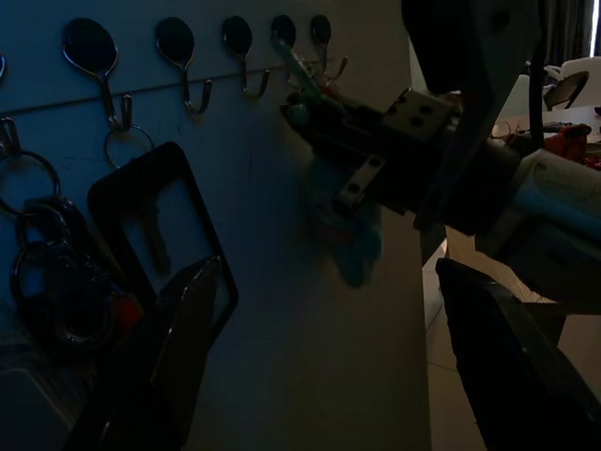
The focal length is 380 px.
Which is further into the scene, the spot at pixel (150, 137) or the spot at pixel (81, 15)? the spot at pixel (150, 137)
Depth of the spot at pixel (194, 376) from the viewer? approx. 8.5 cm
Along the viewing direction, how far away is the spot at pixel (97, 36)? approx. 14.2 cm
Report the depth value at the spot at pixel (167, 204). approx. 17.7 cm
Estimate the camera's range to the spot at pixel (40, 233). approx. 13.3 cm
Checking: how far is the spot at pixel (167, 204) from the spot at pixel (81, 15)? approx. 8.1 cm
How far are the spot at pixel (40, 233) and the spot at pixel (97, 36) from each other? approx. 7.7 cm
